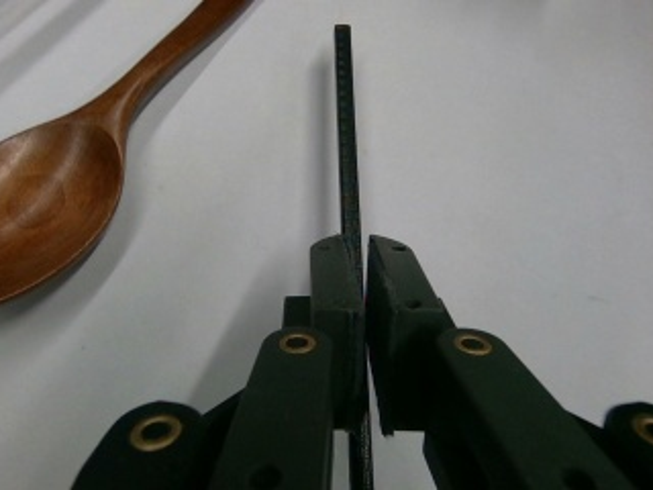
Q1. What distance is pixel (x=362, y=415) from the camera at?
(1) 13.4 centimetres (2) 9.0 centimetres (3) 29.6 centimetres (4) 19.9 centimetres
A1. 2

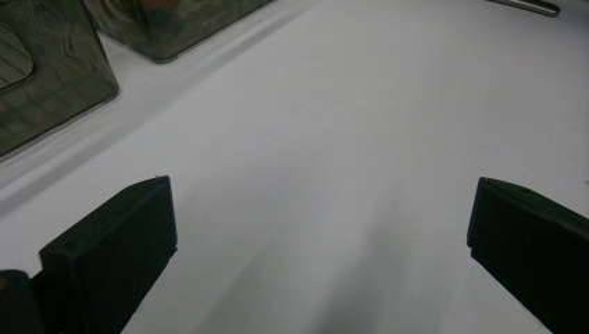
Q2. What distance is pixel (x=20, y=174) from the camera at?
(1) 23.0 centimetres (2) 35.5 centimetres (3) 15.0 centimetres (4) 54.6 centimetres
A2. 3

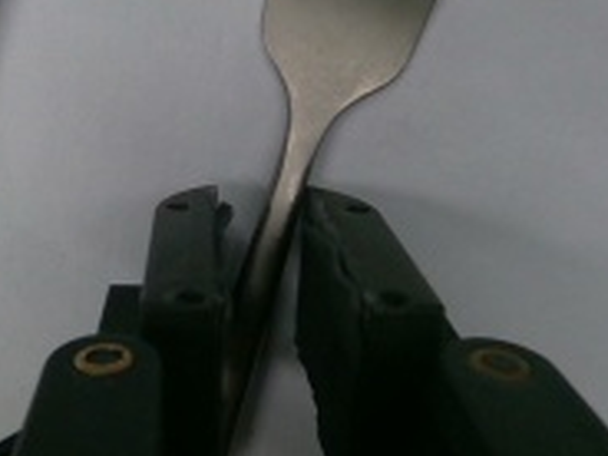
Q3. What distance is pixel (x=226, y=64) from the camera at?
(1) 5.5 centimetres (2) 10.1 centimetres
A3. 2

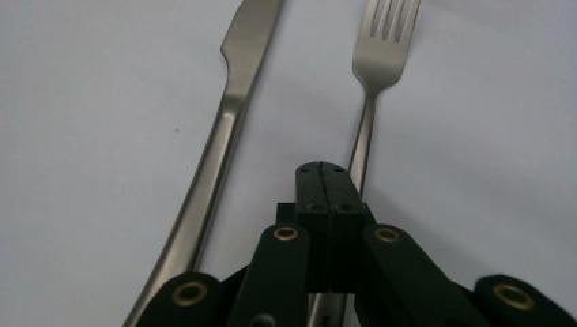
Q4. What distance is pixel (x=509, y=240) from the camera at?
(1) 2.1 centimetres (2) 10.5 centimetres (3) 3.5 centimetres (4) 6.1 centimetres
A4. 2

